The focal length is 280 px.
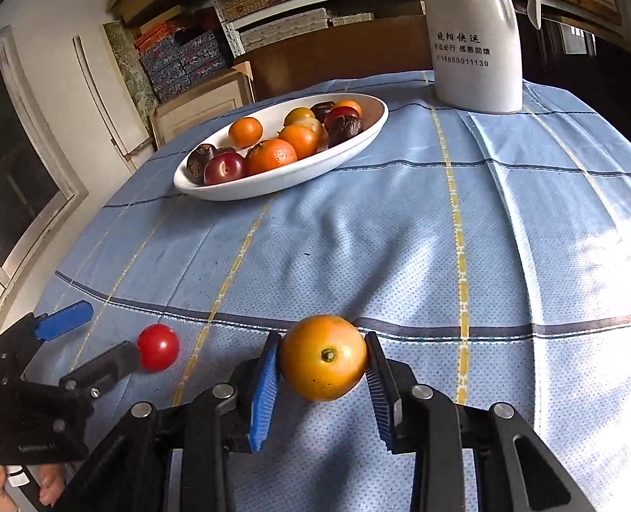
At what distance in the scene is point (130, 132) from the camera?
1.154 m

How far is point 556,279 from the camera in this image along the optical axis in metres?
0.119

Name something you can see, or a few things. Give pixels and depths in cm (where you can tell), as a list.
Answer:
- yellow-orange round fruit (324, 364): 9.5 cm
- white oval dish (277, 186): 22.6 cm
- tall white jug (476, 51)

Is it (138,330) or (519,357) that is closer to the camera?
(519,357)

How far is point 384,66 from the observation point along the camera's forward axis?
2.961ft

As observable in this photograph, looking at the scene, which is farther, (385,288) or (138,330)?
(138,330)

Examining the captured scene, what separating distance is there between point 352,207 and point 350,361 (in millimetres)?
138

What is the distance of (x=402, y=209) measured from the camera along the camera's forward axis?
194 mm

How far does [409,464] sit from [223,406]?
0.081 meters

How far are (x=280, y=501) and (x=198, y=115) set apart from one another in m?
1.443

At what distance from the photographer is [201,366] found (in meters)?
0.150

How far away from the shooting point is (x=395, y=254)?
0.549 ft

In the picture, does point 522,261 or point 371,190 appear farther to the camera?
point 371,190

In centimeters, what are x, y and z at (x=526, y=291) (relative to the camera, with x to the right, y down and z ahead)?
(11.8, 1.8, 12.2)

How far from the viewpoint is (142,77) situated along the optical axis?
1.124m

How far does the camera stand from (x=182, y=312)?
0.186 m

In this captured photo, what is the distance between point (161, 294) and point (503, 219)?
270 millimetres

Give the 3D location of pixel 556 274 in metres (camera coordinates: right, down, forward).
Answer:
(0.144, 0.009, 0.121)
